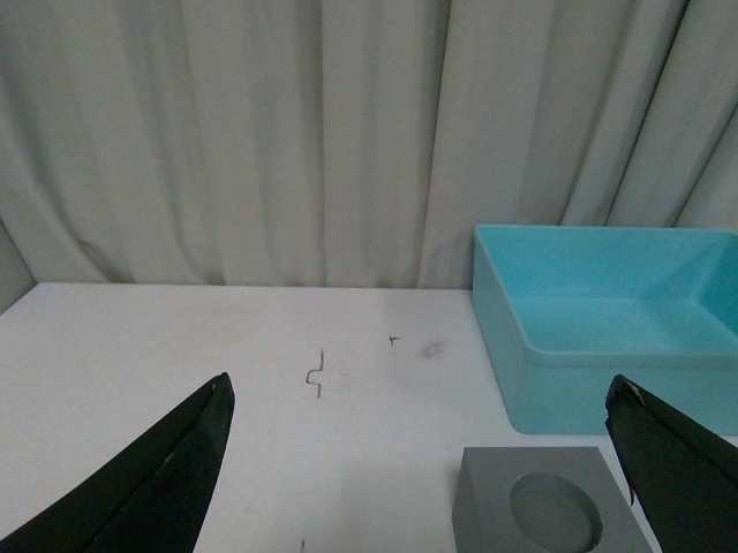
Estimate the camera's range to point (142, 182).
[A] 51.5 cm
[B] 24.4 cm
A
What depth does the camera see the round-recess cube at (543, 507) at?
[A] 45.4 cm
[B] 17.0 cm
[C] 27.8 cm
C
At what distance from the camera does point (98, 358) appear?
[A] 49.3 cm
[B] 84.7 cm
A
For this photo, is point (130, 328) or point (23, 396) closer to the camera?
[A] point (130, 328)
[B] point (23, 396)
B
